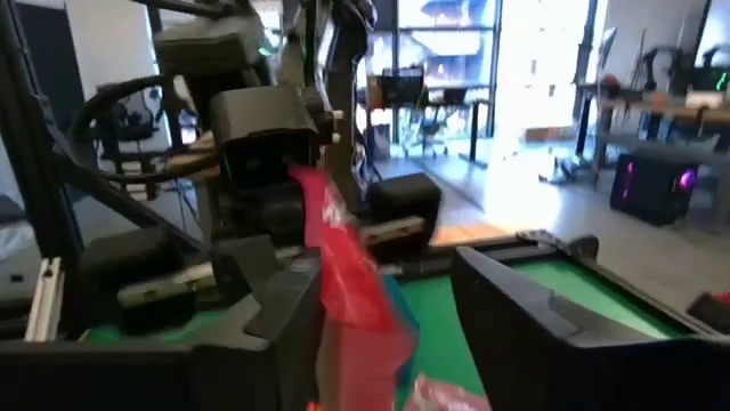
Depth of the spot at pixel (418, 138) from the viewer? It's 425cm away.
Please determine how far apart the spot at pixel (386, 115) and the spot at pixel (606, 184) are. I get 223cm.
Give the range difference of the spot at pixel (641, 56) relative to the spot at pixel (650, 224). Around 72cm, I think.
Please report the distance between the lens and the spot at pixel (492, 251). Around 63cm.
Tell me which of the spot at pixel (606, 184) and the spot at pixel (386, 115) sits nearer to the lens. The spot at pixel (606, 184), I think.
distance from camera to the spot at pixel (374, 360)? Around 10cm.
